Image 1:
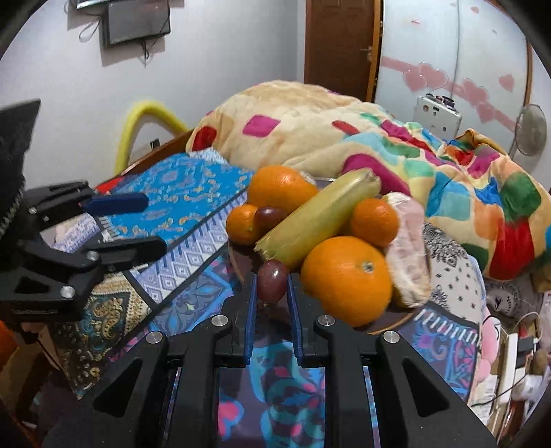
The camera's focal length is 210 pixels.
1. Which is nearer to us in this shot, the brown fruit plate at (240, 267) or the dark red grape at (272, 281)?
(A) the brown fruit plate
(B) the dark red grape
(B) the dark red grape
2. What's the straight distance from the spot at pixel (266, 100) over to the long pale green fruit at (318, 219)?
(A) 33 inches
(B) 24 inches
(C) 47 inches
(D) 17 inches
(B) 24 inches
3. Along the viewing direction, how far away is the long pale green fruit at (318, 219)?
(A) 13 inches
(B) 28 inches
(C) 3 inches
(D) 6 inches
(D) 6 inches
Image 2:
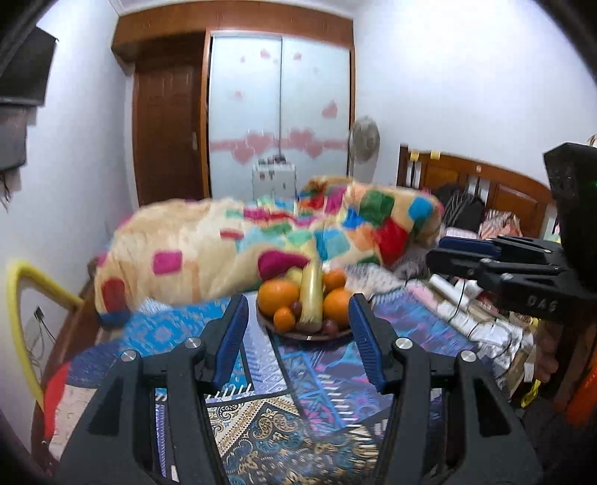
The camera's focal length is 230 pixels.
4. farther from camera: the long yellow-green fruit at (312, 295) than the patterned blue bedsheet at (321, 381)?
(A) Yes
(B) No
(A) Yes
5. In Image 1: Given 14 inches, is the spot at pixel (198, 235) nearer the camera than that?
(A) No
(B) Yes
(B) Yes
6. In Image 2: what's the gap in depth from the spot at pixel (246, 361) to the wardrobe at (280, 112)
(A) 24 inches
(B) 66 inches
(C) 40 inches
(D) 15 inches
(B) 66 inches
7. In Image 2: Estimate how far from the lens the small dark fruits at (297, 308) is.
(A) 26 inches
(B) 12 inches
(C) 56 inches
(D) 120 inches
(B) 12 inches
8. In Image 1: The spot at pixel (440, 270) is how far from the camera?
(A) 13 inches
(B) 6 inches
(B) 6 inches
